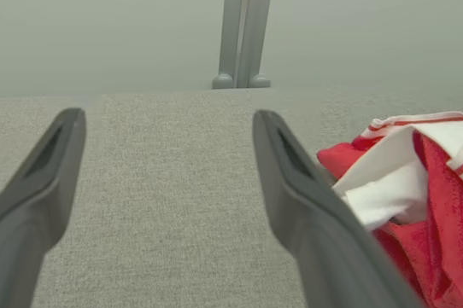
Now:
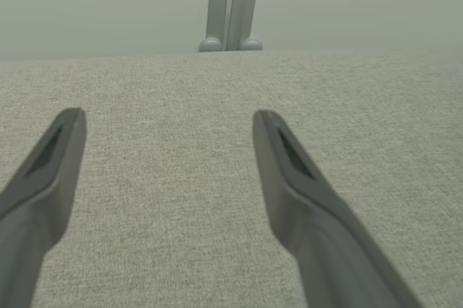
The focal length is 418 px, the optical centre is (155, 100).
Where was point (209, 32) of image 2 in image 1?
[222, 69]
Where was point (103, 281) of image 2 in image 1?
[148, 271]
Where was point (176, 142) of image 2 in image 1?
[200, 165]
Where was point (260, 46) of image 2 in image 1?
[269, 83]
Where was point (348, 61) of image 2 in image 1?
[345, 98]
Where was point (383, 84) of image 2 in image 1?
[374, 118]
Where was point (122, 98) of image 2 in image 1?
[152, 129]
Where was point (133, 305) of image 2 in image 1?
[172, 289]
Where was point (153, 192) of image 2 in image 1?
[183, 205]
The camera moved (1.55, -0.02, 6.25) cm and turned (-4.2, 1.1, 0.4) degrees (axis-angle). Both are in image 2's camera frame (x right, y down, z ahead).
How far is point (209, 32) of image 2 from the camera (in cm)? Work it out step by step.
Same point in image 1: (222, 69)
Lens distortion: small
With the camera's turn undone = (222, 69) rotated by (4.2, -1.1, -0.4) degrees = (214, 38)
Parallax in y = 38 - 32 = 6 px, too small to triangulate
Depth ≈ 71.1 cm
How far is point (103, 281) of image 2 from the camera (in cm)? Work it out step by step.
Same point in image 1: (148, 271)
Lens distortion: small
With the camera's turn undone = (148, 271) rotated by (4.2, -1.1, -0.4) degrees = (141, 236)
Parallax in y = 236 - 281 = -45 px
Pixels from centre = 236 - 100 = 136 px
Depth = (focal length * move down - pixels from centre * move ahead) / parallax = (418 * (-0.02) - 136 * 6.25) / (-45) = (-8.36 - 850) / (-45) = -858.36 / (-45) = 19.1 cm
